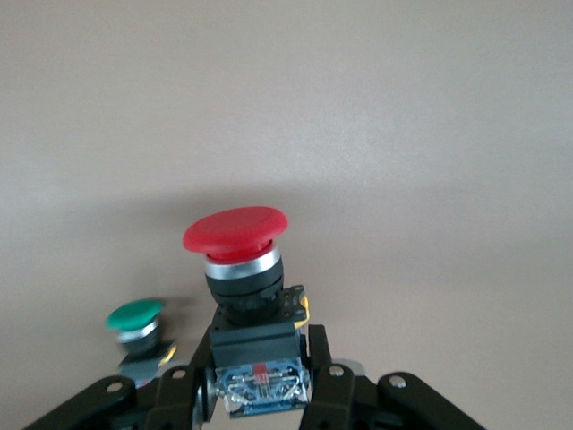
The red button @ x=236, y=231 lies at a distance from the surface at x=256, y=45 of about nineteen centimetres.
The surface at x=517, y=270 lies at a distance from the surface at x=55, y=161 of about thirty-nine centimetres.
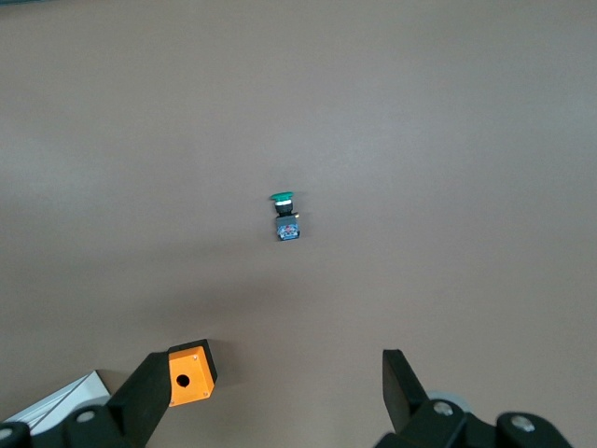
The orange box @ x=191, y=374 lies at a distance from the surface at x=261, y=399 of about fifteen centimetres.
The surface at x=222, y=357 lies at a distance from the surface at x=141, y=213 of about thirty centimetres.
